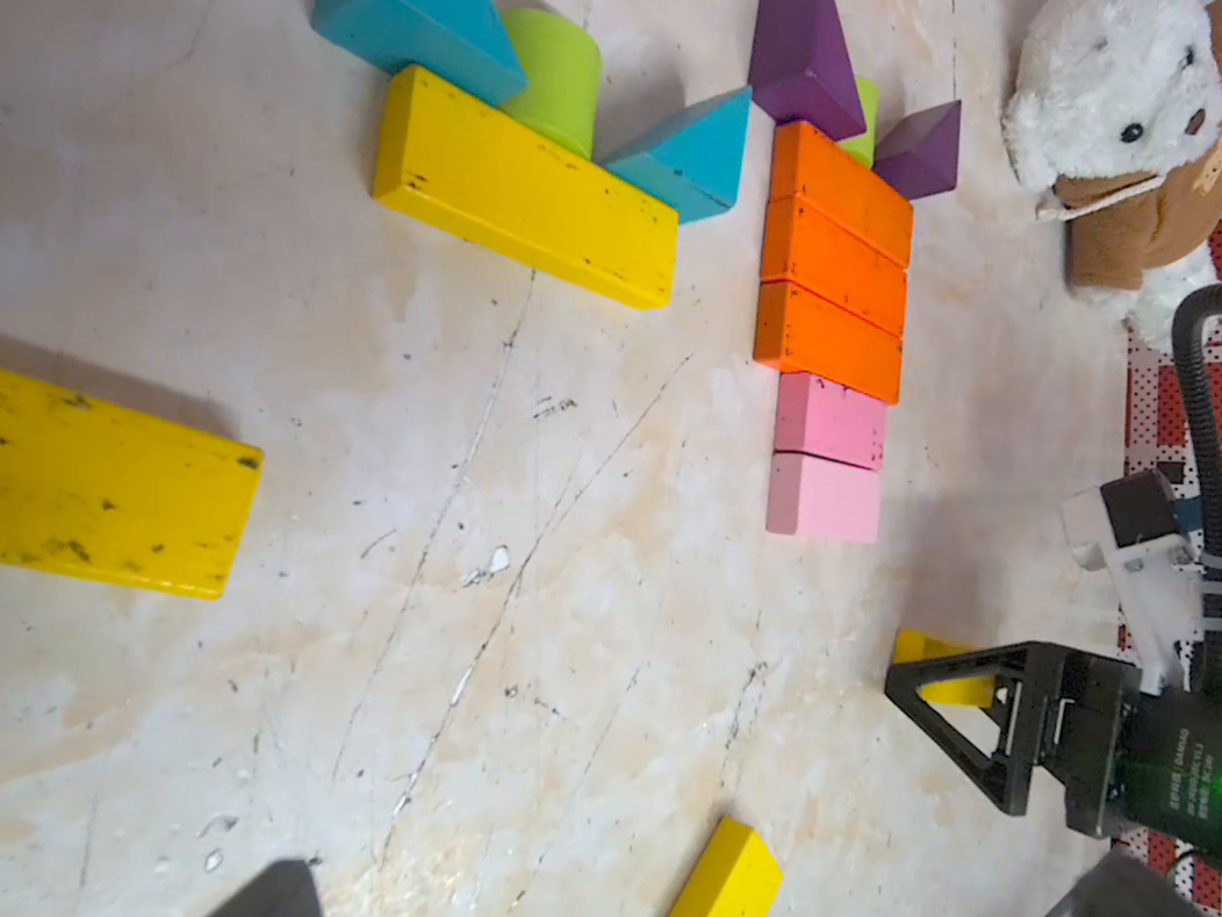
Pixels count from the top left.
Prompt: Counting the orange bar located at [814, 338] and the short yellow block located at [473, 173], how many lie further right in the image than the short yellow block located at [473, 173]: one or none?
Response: one

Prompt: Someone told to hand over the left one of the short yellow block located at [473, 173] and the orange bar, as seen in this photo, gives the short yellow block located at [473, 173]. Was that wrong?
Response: no

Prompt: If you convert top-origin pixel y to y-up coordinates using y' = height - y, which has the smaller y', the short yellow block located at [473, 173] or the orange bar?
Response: the orange bar

